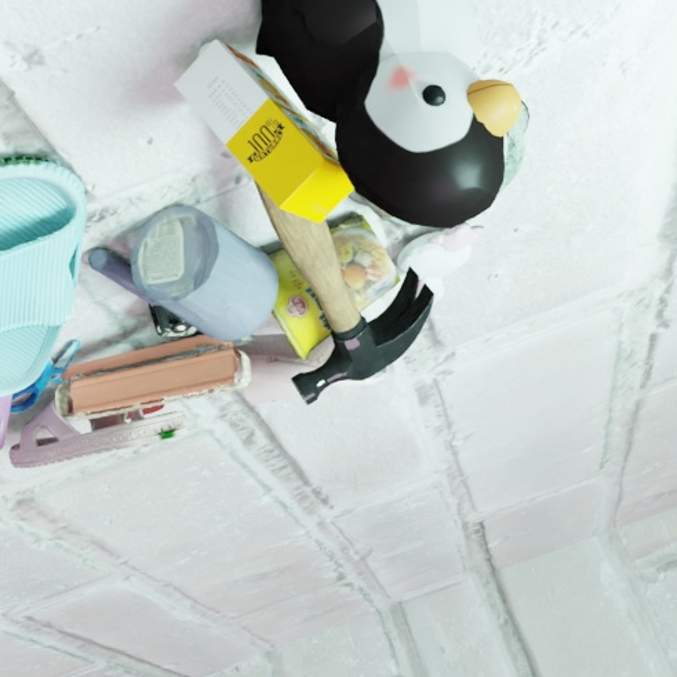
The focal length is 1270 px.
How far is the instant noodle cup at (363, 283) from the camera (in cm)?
107.7
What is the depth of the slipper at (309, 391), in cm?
115.6
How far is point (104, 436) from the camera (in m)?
1.170
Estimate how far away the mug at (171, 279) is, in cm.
101.2
